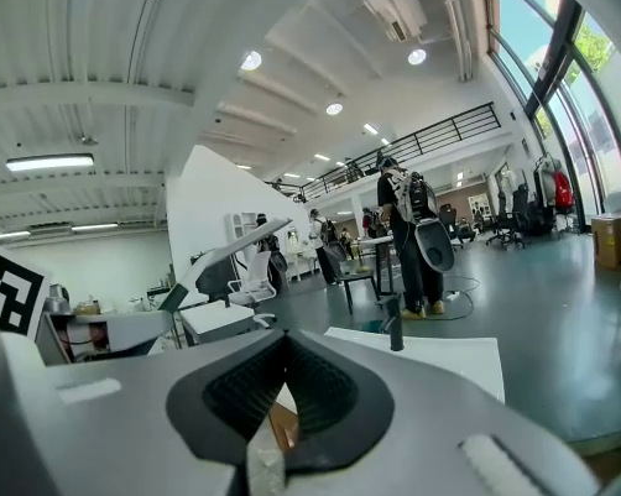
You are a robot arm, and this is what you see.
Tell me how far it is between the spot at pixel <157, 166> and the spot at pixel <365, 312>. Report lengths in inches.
It comes to 142.9 inches.
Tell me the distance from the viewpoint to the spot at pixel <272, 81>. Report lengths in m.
4.201 meters, roughly.
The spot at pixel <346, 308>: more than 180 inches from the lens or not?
no
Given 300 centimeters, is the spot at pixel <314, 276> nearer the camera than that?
no
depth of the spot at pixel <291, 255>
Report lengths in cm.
Approximately 477.4 centimeters.
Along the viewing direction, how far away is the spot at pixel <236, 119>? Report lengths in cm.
526.1 centimeters from the camera.
